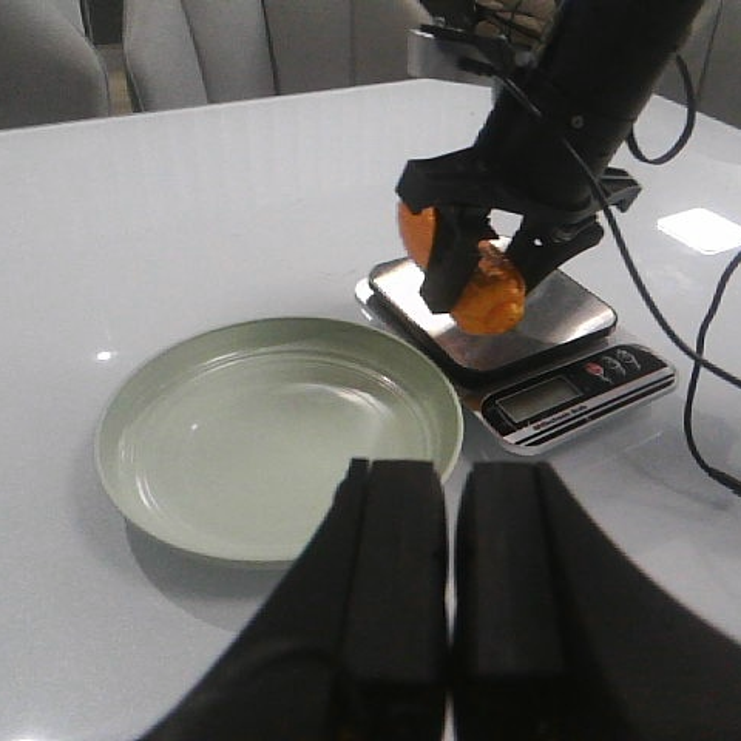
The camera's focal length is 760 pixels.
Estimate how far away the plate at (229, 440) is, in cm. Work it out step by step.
Actual span ≈ 19.2 cm
Edges: (120, 512), (419, 354)
Apparent span = √((419 - 120)² + (512 - 354)²) = 338 px
Distance = focal length × actual span / apparent span = 760 × 19.2 / 338 = 43.2 cm
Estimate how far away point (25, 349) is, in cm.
49.7
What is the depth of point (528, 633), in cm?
7.8
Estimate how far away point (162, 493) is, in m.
0.395
